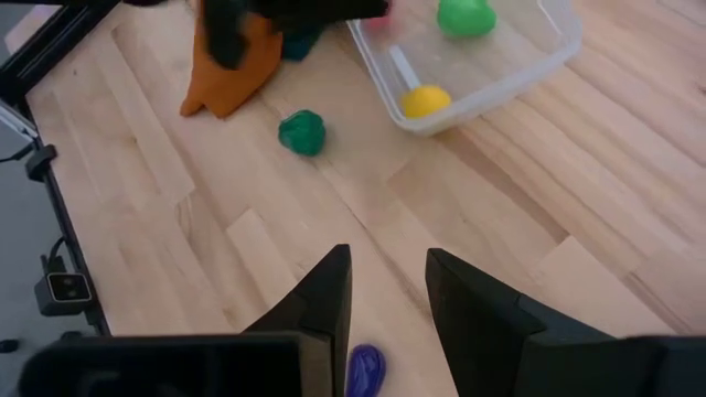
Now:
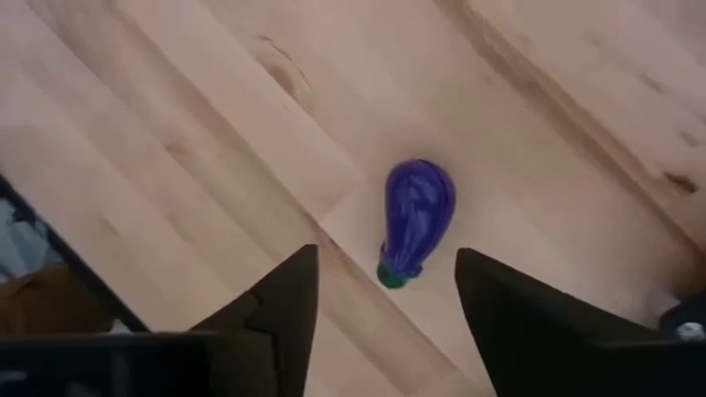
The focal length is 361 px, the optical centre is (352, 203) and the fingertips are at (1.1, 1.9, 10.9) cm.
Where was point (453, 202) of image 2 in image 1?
[384, 369]
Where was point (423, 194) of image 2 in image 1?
[367, 364]
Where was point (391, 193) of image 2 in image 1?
[351, 361]
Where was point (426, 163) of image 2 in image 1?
[372, 347]
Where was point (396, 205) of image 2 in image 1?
[352, 370]
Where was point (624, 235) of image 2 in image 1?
out of view
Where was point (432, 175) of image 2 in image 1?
[374, 354]
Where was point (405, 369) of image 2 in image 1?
out of view
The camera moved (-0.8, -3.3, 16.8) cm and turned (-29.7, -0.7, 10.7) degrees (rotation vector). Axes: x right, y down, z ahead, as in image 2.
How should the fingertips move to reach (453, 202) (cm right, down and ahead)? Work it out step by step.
Same point in image 1: (384, 369)
Lens distortion: small
Corrected for the turn = (384, 369) rotated by (29.7, 0.7, -10.7) degrees = (397, 164)
Shift in x = 397 - 453 = -56 px
Pixels from centre = 397 - 352 = 45 px
Depth = (focal length * move right - pixels from centre * move ahead) / shift = (361 * (-0.8) - 45 * 16.8) / (-56) = (-288.8 - 756) / (-56) = -1044.8 / (-56) = 18.7 cm
Right of the camera = (x - centre x) * depth / focal length = (453 - 352) * 18.7 / 361 = 5.2 cm
Down from the camera = (y - centre y) * depth / focal length = (202 - 203) * 18.7 / 361 = -0.1 cm
Offset = (right, down, depth) - fingertips = (5.2, -0.1, 18.7) - (1.1, 1.9, 10.9) = (4.1, -2.0, 7.8) cm
Would closing now pinch that exact spot? no
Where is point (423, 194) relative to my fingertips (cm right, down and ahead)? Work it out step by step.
Same point in image 1: (367, 364)
Lens distortion: small
Corrected for the turn = (367, 364) rotated by (29.7, 0.7, -10.7) degrees = (381, 163)
Shift in x = 381 - 423 = -42 px
Pixels from centre = 381 - 352 = 29 px
Depth = (focal length * move right - pixels from centre * move ahead) / shift = (361 * (-0.8) - 29 * 16.8) / (-42) = (-288.8 - 487.2) / (-42) = -776 / (-42) = 18.5 cm
Right of the camera = (x - centre x) * depth / focal length = (423 - 352) * 18.5 / 361 = 3.6 cm
Down from the camera = (y - centre y) * depth / focal length = (194 - 203) * 18.5 / 361 = -0.5 cm
Offset = (right, down, depth) - fingertips = (3.6, -0.5, 18.5) - (1.1, 1.9, 10.9) = (2.5, -2.4, 7.6) cm
Would closing now pinch that exact spot? no
